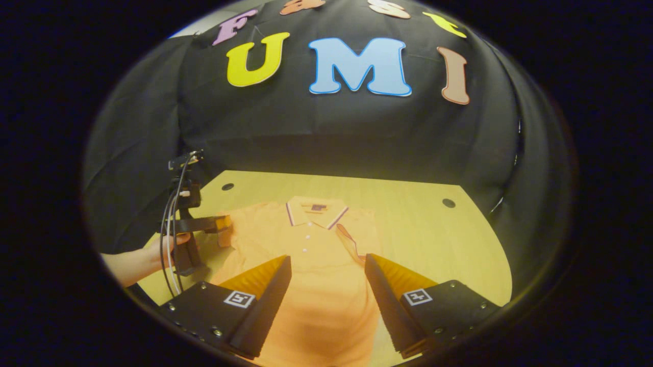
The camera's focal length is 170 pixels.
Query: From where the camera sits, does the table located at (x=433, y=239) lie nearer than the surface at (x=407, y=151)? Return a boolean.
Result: True
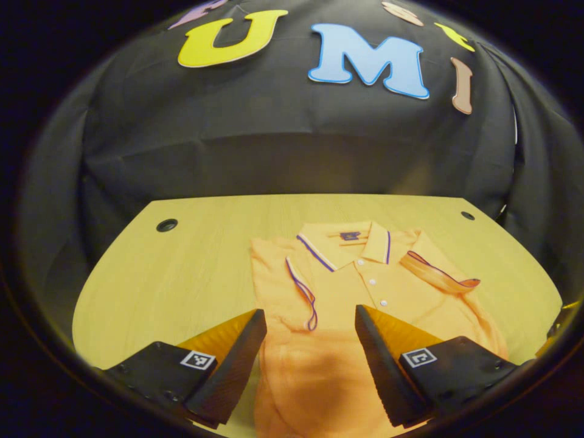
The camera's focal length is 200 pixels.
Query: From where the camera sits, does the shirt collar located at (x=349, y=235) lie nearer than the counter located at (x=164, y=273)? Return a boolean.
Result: False
